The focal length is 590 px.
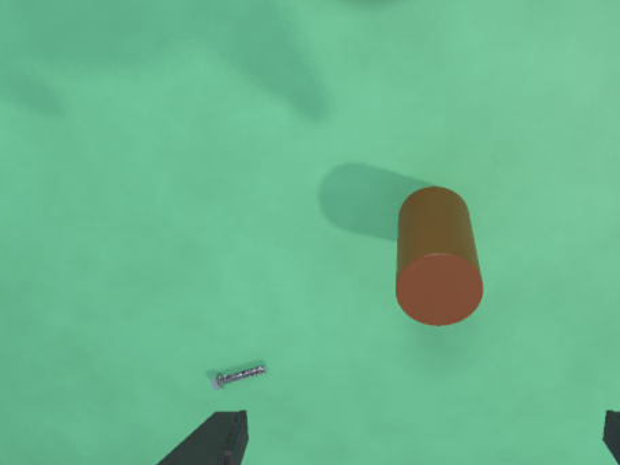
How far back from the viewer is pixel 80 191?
301 mm

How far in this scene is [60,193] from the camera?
304 millimetres

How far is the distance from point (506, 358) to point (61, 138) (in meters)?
0.251

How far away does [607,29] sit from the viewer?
0.228m

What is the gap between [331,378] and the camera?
0.336m

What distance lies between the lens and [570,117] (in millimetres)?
247

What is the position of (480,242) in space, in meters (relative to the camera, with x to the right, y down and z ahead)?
(0.083, 0.005, 0.281)

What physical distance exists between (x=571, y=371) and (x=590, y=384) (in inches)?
0.56

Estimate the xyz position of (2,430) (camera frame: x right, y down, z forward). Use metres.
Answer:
(-0.198, 0.128, 0.397)

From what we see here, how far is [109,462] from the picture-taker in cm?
39.8

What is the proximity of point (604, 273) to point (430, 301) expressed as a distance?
0.111m

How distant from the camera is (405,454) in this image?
1.173 ft

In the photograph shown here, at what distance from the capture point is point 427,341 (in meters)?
0.314
